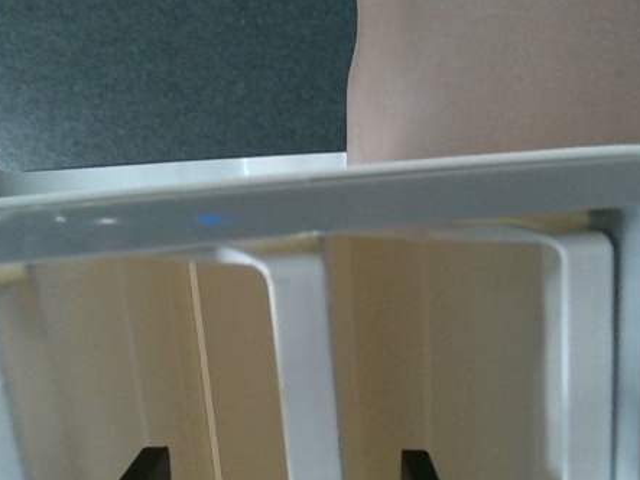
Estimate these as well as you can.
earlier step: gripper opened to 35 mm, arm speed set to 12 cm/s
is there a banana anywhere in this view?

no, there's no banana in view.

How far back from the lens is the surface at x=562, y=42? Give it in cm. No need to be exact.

18

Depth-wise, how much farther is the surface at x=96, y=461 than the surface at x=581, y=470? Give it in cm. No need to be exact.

2

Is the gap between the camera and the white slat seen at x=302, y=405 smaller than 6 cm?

No.

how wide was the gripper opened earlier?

35 mm

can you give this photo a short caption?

a close-up from above of a pale grey frame with rounded bars over a tan surface.

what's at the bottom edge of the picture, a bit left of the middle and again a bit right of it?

those are two small black tips, probably the gripper's fingers.

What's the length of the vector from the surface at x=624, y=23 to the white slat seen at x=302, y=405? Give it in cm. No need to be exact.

13

